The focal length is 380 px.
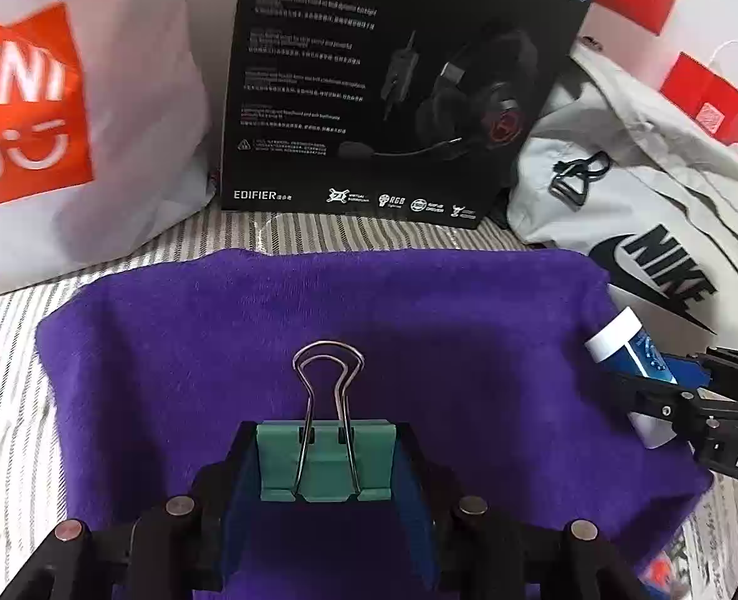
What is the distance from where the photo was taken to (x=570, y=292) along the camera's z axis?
26.4cm

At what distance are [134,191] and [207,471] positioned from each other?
0.515 ft

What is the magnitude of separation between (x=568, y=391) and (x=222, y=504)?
226 mm

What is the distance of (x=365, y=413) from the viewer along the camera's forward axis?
0.177 meters

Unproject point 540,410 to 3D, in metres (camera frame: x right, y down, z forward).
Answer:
(0.104, 0.063, 0.207)

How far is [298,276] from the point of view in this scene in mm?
185

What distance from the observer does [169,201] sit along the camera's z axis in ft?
0.677

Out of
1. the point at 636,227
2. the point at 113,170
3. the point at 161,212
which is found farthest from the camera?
the point at 636,227

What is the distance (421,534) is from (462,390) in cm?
13.7

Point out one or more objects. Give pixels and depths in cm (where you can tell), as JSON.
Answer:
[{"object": "purple towel", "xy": [217, 338], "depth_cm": 17.1}, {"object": "black headset box", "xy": [393, 65], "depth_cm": 19.4}, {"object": "white Miniso bag", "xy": [18, 106]}, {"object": "green binder clip", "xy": [328, 461], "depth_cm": 10.6}]

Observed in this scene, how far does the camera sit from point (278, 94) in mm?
194

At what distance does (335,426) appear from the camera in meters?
0.107

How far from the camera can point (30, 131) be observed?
0.091 metres

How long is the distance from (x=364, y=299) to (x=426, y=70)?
0.144 m

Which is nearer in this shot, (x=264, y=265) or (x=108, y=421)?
(x=108, y=421)

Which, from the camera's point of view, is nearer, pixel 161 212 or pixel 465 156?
pixel 161 212

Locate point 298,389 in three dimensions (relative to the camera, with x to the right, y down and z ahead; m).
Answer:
(-0.033, 0.042, 0.174)

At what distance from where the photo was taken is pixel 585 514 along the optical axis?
0.555 ft
